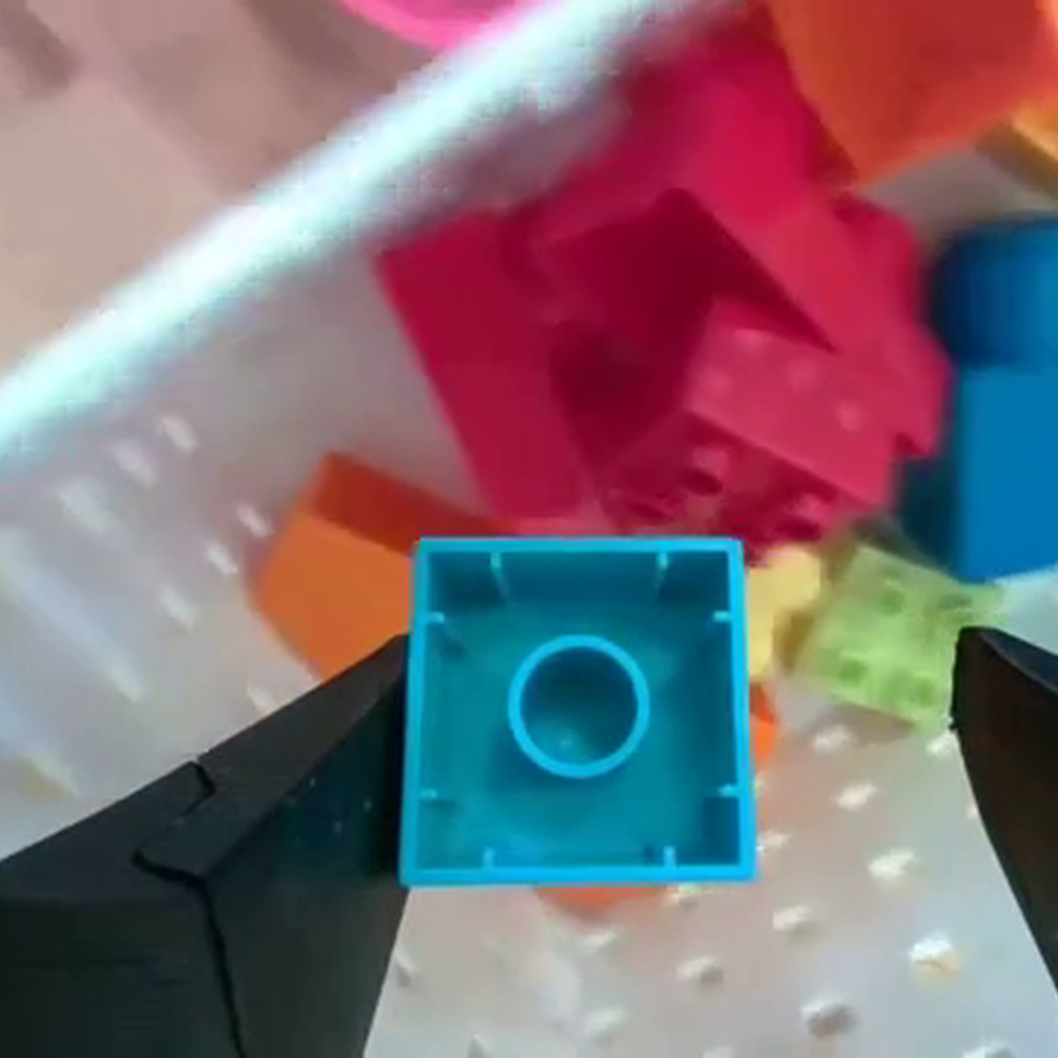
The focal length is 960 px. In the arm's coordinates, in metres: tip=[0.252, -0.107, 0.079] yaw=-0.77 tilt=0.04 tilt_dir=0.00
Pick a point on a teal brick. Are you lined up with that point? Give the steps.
Teal brick: pixel (571, 706)
Going straight down, the gripper lands at: (719, 691)
Error right in the picture ~ -0.017 m
Error up in the picture ~ 0.003 m
Picture right, in the arm's axes = (cos(yaw), sin(yaw)) = (cos(-0.77), sin(-0.77)) = (0.718, -0.696)
Picture up, in the arm's axes = (-sin(yaw), cos(yaw)) = (0.696, 0.718)
Move = error right * picture right + error up * picture up = -0.017 * (0.718, -0.696) + 0.003 * (0.696, 0.718) = (-0.010, 0.014) m
New position = tip + move = (0.252, -0.107) + (-0.010, 0.014) = (0.242, -0.093) m
Distance to move = sqrt((-0.010)**2 + 0.014**2) = 0.017 m
Lined up (within 0.02 m)? 0.017 < 0.02, so yes
